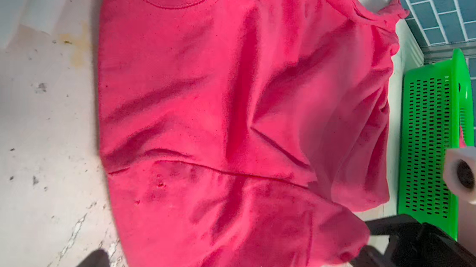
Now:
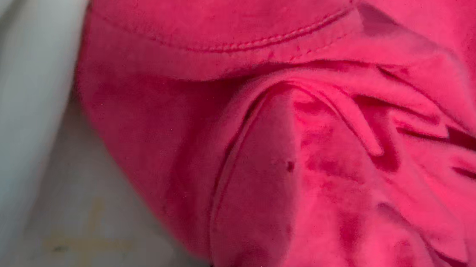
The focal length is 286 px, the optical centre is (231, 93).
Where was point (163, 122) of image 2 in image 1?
out of view
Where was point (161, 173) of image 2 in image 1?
[120, 13]
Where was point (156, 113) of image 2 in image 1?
out of view
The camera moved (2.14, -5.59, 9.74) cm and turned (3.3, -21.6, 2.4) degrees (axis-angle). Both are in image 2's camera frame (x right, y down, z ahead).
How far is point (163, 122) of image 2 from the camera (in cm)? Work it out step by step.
Match in image 1: out of view, so can't triangulate
Estimated depth ≈ 8.9 cm
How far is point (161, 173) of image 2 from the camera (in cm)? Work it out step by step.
Match in image 1: (120, 13)
Lens distortion: small, but non-square pixels can throw off triangulation
Estimated depth ≈ 8.8 cm
